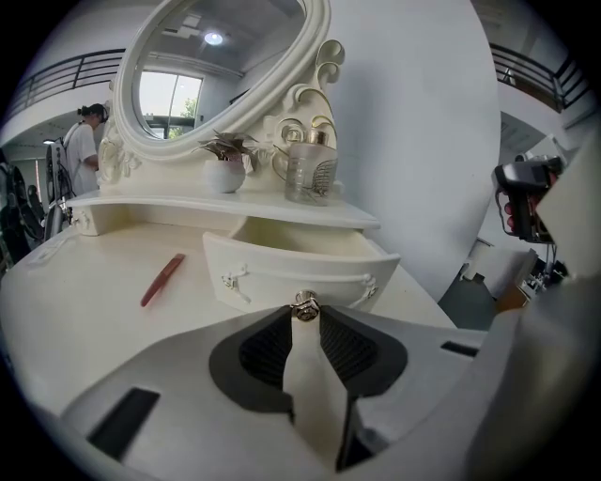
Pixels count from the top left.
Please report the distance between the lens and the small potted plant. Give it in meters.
0.157 m
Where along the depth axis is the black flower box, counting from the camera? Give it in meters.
Not in this picture
